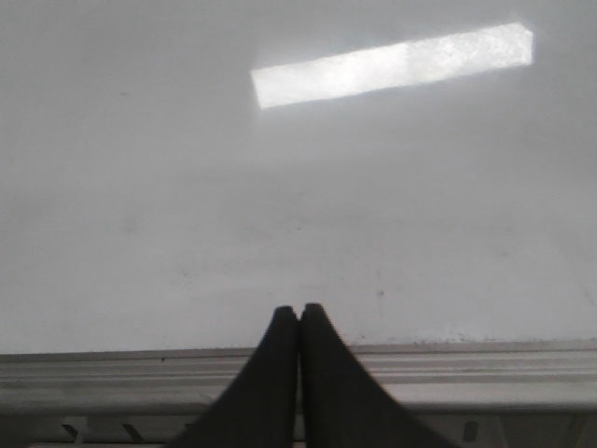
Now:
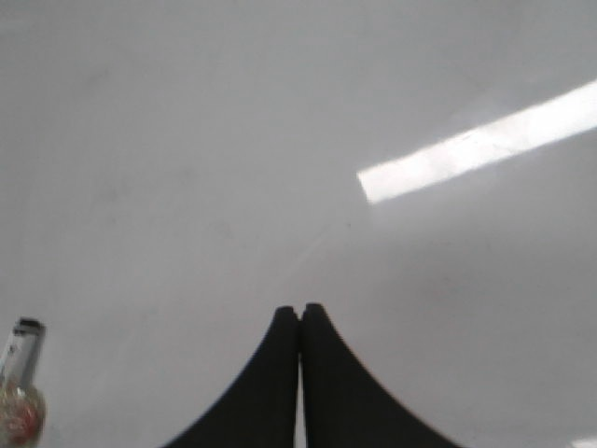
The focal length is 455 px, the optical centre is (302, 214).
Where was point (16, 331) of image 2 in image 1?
out of view
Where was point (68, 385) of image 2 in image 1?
out of view
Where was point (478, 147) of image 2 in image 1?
out of view
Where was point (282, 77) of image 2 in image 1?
out of view
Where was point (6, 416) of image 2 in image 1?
out of view
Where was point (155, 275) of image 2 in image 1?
out of view
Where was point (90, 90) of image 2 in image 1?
out of view
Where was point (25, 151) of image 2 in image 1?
out of view
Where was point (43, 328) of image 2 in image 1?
out of view
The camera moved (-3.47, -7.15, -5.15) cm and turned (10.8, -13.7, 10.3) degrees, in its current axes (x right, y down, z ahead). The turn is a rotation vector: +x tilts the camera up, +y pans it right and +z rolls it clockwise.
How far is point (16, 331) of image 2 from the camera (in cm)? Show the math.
In image 1: out of view, so can't triangulate
Estimated depth ≈ 34.7 cm
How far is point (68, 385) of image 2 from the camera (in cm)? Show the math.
In image 1: out of view, so can't triangulate
Estimated depth ≈ 31.7 cm
